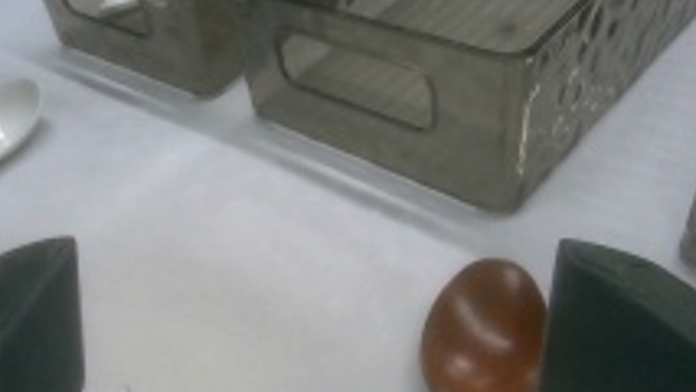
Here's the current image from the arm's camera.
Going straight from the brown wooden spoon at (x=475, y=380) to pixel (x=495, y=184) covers 4 in.
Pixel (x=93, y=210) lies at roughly 13 in from the camera.
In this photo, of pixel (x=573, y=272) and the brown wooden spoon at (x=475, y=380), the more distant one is the brown wooden spoon at (x=475, y=380).
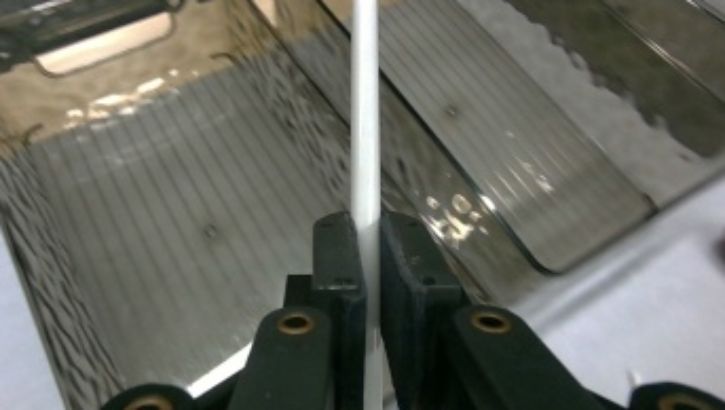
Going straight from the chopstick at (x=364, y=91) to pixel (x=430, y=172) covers 6 in.
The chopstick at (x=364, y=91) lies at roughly 4 in from the camera.
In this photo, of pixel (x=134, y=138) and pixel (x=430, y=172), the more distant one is pixel (x=134, y=138).
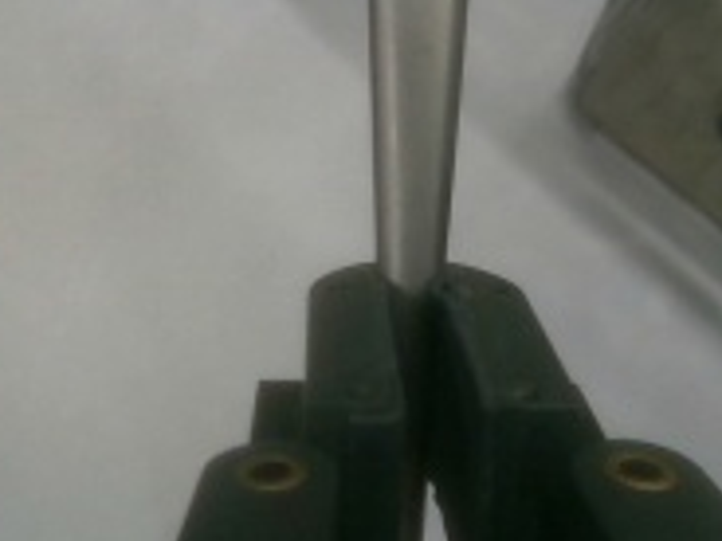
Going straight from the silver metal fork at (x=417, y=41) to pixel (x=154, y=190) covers 6 in.
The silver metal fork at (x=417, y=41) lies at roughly 3 in from the camera.
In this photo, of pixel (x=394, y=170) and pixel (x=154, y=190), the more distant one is pixel (x=154, y=190).
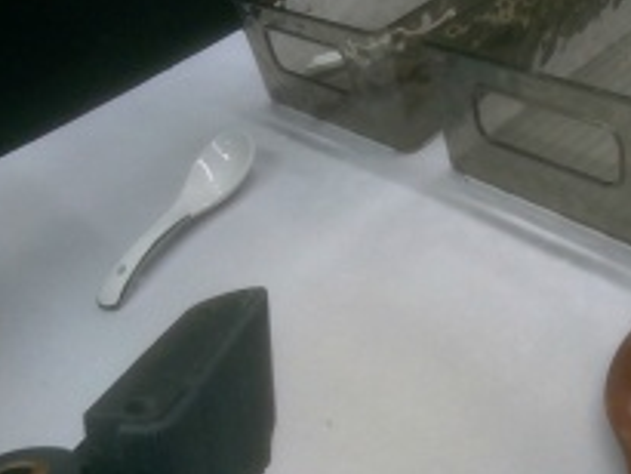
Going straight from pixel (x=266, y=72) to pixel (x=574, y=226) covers 10 in.
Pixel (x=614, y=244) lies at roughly 11 in from the camera.
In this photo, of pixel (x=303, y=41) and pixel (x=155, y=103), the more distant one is pixel (x=155, y=103).
